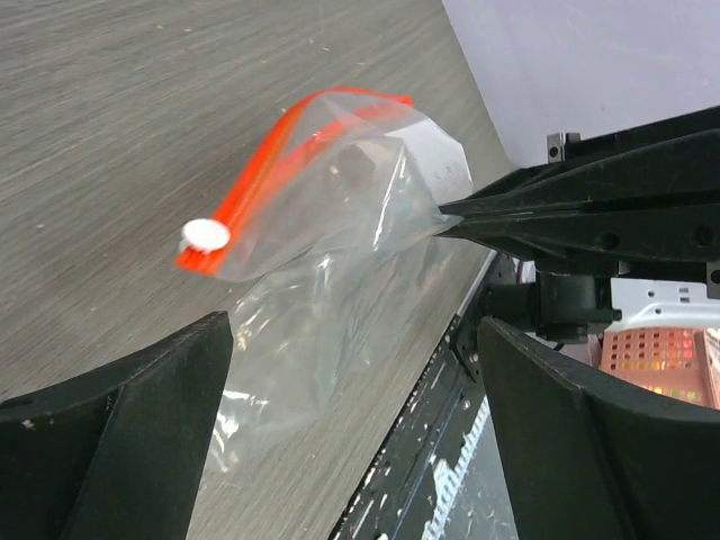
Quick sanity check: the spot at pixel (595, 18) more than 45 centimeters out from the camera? Yep.
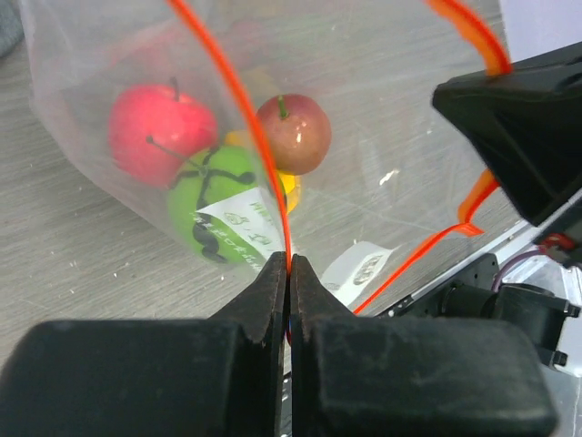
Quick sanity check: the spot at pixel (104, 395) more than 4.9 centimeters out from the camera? Nope.
